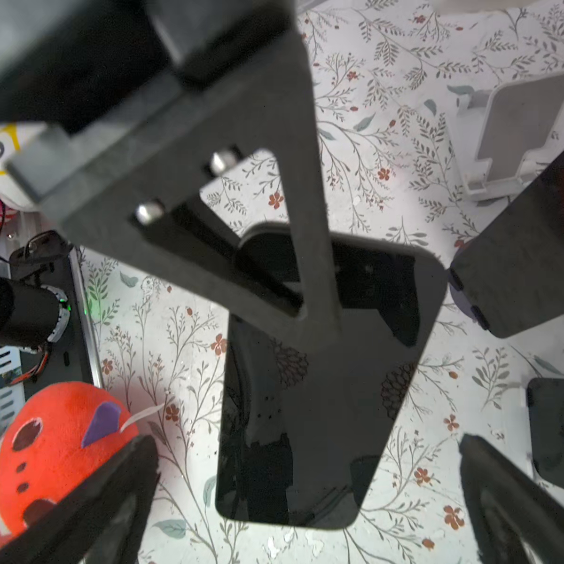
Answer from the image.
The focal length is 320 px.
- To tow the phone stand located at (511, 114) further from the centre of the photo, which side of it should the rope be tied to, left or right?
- right
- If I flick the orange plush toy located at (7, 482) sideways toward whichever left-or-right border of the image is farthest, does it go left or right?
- right
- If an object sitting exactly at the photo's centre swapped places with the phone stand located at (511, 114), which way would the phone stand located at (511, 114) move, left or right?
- left
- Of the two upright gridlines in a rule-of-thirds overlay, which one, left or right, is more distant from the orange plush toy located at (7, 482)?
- right
